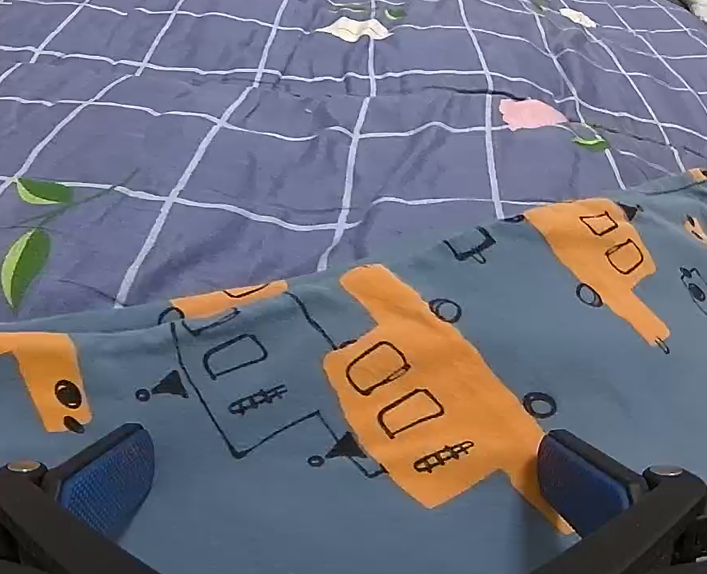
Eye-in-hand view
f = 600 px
Judge whether the spot at <177, 476> lies more than 0.1 meters away from the camera. yep
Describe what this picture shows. A two-fingered gripper is over a blue-grey cloth printed with orange vehicles, which lies on purple checked fabric decorated with flowers and leaves.
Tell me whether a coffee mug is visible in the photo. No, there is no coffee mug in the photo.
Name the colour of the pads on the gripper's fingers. The pads on the gripper's fingers are blue.
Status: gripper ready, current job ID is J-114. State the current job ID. J-114
